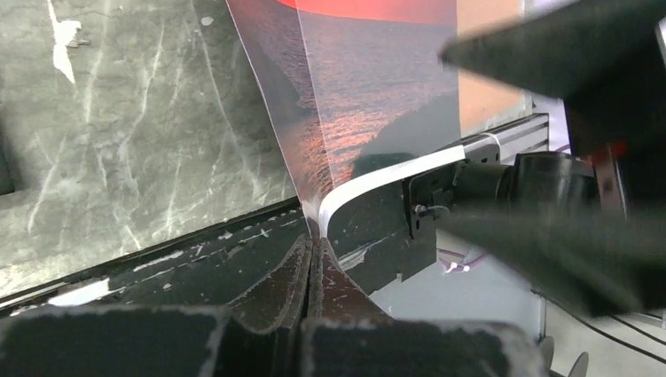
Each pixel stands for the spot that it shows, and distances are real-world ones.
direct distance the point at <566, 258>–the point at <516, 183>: 26.8 centimeters
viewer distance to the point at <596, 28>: 16.9 centimeters
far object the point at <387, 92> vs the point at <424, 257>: The point at <424, 257>
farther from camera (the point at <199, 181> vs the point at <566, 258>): The point at <199, 181>
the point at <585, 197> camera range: 36.0 centimeters
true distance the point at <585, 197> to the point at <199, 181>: 34.4 centimeters
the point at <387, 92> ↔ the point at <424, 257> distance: 19.4 centimeters
